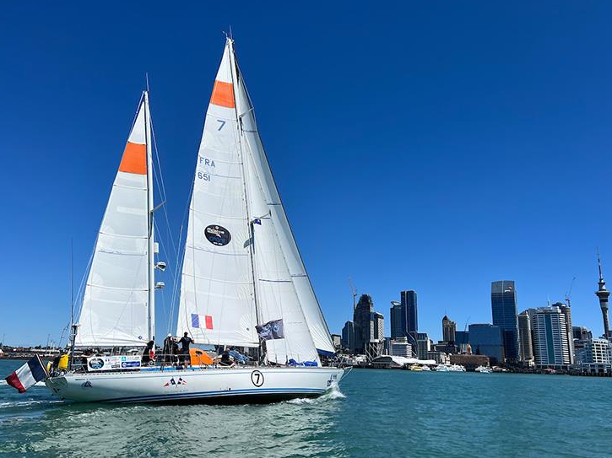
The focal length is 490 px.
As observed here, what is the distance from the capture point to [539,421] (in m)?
26.0

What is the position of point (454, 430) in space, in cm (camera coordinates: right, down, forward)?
(663, 902, 2170)

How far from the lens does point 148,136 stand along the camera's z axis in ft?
95.6

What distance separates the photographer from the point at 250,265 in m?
27.7

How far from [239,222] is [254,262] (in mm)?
2540

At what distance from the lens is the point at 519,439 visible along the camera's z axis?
19572 millimetres

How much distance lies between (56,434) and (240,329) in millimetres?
11390

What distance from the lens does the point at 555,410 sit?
1299 inches

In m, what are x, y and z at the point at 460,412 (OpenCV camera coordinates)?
(9.48, 11.26, 29.88)

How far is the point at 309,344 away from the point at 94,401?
433 inches

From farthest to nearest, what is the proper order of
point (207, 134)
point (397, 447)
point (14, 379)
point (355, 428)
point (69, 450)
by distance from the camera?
point (207, 134) → point (14, 379) → point (355, 428) → point (397, 447) → point (69, 450)

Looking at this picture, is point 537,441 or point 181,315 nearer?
point 537,441

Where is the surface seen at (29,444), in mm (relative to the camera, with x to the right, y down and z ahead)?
(-8467, 6626, 14779)

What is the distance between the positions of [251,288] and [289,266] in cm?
277

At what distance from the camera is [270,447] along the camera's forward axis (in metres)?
15.3

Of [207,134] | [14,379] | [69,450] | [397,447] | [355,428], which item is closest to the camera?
[69,450]

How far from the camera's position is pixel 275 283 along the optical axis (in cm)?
2752

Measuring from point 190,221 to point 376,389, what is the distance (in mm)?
34750

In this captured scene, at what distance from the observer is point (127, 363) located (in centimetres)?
2282

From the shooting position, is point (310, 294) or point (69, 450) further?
point (310, 294)

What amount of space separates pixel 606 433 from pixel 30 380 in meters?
27.9

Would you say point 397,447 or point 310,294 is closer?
point 397,447

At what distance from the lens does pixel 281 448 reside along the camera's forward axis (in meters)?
15.3
